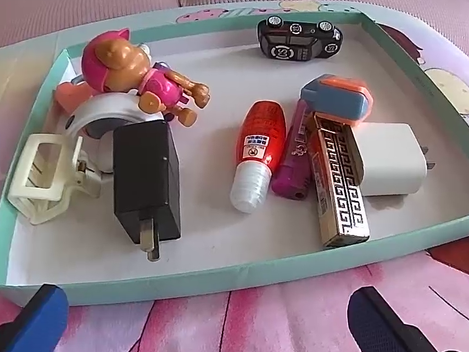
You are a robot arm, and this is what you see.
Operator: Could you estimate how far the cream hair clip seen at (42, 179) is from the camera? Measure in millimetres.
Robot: 185 mm.
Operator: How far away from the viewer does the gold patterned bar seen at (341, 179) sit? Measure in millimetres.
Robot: 165 mm.
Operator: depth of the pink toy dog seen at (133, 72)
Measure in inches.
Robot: 7.0 in.
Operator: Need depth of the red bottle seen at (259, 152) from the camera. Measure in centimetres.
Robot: 18.1 cm.
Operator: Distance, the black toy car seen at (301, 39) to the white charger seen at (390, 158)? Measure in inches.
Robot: 5.5 in.
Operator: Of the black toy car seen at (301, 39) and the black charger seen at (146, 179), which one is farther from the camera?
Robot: The black toy car.
